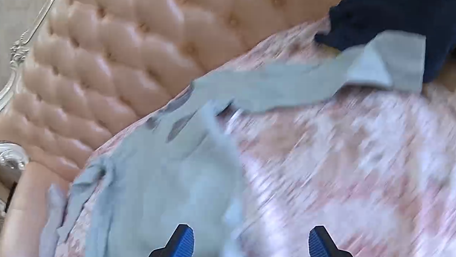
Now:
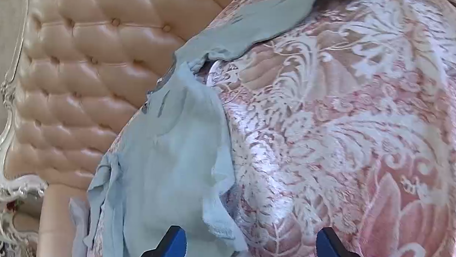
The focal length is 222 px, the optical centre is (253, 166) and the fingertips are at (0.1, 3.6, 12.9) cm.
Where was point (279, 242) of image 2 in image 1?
out of view
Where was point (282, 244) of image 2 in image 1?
out of view
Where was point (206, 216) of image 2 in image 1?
[220, 253]
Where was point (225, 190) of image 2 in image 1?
[236, 236]
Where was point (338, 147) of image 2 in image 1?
[331, 222]
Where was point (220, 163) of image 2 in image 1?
[231, 212]
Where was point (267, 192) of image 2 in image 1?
[269, 243]
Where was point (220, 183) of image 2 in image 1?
[234, 230]
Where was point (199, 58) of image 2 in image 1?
[224, 101]
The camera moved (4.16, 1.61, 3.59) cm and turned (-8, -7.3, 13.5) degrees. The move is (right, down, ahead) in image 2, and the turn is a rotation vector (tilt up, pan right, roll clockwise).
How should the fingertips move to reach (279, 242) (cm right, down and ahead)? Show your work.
Same point in image 1: out of view, so can't triangulate
Depth ≈ 14.2 cm
Right of the camera ≈ 1.8 cm
Down from the camera ≈ 5.1 cm
Offset = (right, down, depth) - fingertips = (1.8, 5.1, 14.2) - (0.1, 3.6, 12.9) = (1.7, 1.5, 1.3) cm
If I closed now, would that point be between the fingertips? maybe
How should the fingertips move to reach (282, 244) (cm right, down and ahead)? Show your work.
Same point in image 1: out of view, so can't triangulate
Depth ≈ 14.0 cm
Right of the camera ≈ 1.9 cm
Down from the camera ≈ 5.1 cm
Offset = (right, down, depth) - fingertips = (1.9, 5.1, 14.0) - (0.1, 3.6, 12.9) = (1.8, 1.5, 1.1) cm
If I closed now, would that point be between the fingertips? maybe
